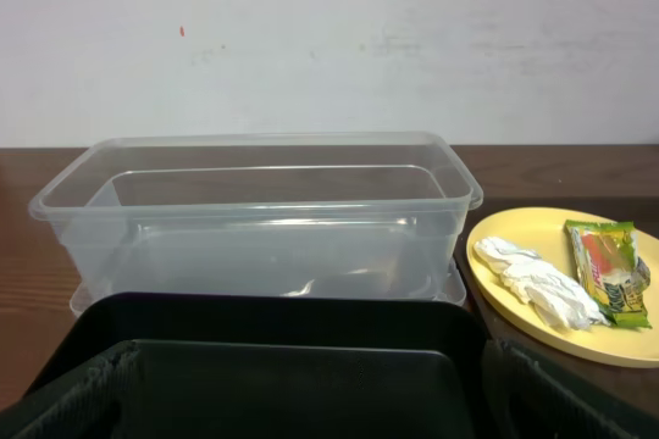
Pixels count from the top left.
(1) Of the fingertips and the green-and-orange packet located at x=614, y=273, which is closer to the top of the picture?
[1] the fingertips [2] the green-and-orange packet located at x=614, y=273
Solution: 2
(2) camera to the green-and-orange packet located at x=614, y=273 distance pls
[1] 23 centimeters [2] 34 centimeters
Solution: 2
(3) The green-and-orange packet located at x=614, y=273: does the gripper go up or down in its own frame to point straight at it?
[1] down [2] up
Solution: 1
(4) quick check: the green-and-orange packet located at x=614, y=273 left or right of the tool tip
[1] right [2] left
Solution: 1
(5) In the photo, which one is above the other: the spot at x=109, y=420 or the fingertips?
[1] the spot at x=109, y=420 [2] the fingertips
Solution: 2
